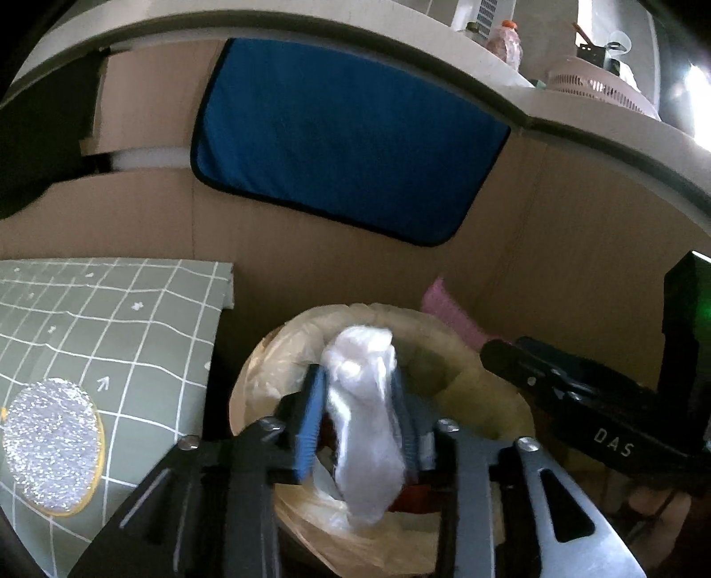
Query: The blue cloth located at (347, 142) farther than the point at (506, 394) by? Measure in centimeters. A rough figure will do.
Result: About 5 cm.
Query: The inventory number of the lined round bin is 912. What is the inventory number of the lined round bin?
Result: The inventory number of the lined round bin is 912.
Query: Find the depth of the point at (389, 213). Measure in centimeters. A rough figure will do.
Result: It's roughly 34 cm from the lens.
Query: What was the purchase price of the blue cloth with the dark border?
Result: The photo cannot show that.
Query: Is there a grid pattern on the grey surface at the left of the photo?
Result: Yes, there is.
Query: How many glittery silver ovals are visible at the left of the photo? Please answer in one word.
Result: One
